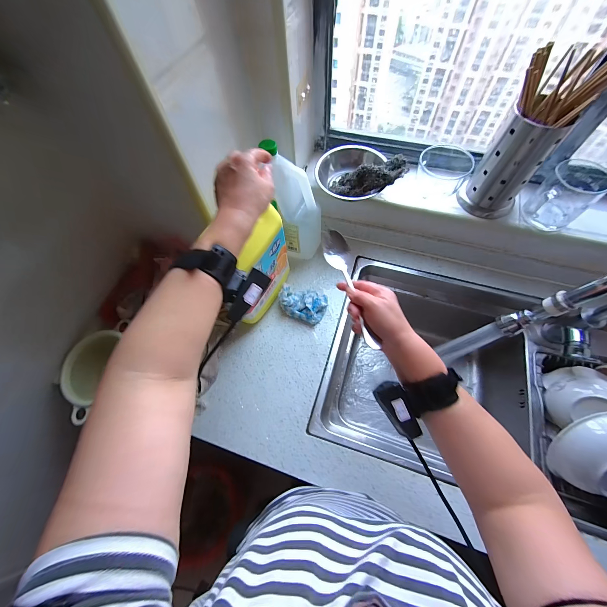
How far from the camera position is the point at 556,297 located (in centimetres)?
40.0

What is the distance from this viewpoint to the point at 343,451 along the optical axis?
489 millimetres

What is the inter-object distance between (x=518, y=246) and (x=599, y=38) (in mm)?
358

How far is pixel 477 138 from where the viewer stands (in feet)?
1.781

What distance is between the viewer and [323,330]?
0.603 metres

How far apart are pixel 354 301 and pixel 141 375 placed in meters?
0.261

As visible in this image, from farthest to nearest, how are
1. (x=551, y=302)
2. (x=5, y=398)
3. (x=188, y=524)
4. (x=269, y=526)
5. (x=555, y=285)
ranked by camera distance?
(x=188, y=524), (x=555, y=285), (x=5, y=398), (x=551, y=302), (x=269, y=526)

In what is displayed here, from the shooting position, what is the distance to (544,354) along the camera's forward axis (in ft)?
1.982

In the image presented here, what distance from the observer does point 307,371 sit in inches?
21.99

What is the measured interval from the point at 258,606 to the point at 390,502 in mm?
361

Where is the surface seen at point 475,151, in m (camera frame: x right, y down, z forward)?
(0.359, -0.319, 0.550)

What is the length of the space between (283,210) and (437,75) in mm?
537

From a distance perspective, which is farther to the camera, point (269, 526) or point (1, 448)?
point (1, 448)

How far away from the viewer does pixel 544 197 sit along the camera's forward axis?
0.496 metres

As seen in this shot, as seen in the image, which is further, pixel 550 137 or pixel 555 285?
pixel 555 285

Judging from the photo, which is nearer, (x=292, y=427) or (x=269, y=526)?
(x=269, y=526)

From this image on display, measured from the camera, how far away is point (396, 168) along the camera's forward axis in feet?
1.777

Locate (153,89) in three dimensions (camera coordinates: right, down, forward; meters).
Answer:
(-0.176, -0.252, 0.310)

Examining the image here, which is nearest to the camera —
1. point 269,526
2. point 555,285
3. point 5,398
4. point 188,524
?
point 269,526

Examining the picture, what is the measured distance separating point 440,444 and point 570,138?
63.1cm

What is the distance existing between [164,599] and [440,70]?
0.996 meters

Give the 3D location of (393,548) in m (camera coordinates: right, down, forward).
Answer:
(0.074, 0.201, 0.216)

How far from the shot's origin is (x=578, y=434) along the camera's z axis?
0.470 m
